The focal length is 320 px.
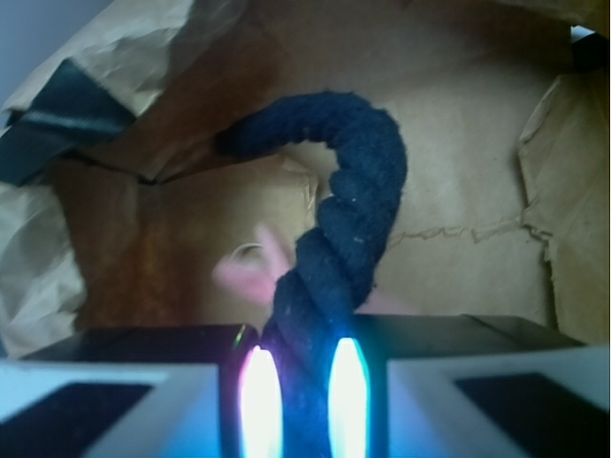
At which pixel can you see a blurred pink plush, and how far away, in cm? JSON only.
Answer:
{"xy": [250, 272], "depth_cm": 17.2}

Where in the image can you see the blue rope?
(358, 211)

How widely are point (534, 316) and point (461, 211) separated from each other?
0.060 m

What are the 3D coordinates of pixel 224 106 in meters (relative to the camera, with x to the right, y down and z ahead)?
(-0.033, -0.065, 0.159)

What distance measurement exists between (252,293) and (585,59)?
20.3 centimetres

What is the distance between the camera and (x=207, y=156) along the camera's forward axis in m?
0.178

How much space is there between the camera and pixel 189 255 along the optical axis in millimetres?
182

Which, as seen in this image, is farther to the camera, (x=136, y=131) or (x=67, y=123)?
(x=136, y=131)

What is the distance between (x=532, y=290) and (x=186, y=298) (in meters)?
0.179

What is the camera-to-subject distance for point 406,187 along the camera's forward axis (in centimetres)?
16.0

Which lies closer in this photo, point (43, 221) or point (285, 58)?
point (43, 221)

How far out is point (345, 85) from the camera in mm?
158

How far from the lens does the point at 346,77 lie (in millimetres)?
155

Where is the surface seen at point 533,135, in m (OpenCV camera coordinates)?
(0.112, -0.045, 0.137)

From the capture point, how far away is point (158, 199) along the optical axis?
185 millimetres

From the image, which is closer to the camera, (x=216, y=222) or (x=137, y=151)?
(x=137, y=151)

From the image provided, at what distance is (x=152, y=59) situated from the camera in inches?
3.45

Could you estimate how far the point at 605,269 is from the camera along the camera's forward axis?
13.2 cm

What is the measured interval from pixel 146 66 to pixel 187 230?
10.7 centimetres
